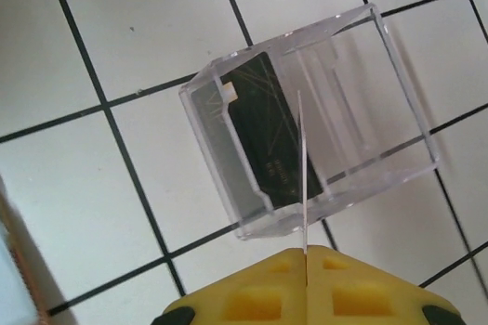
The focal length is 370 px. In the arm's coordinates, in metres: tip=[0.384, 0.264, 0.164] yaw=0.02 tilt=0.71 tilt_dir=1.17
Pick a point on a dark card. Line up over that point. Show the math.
Dark card: at (270, 137)
Where the gripper would land: (225, 225)
Offset right in the image ≈ 0.019 m
Offset up in the image ≈ 0.052 m
Image right, in the arm's axes = (cos(yaw), sin(yaw)) = (cos(0.02), sin(0.02)) = (1.000, 0.020)
Image up, in the arm's axes = (-sin(yaw), cos(yaw)) = (-0.020, 1.000)
Move = offset right × image right + offset up × image up = 0.019 × (1.000, 0.020) + 0.052 × (-0.020, 1.000) = (0.018, 0.052) m
New position = tip + move = (0.384, 0.264) + (0.018, 0.052) = (0.402, 0.316) m
Distance to move = √(0.018² + 0.052²) = 0.055 m
Lined up before the move (within 0.02 m)? 0.055 ≥ 0.02, so no
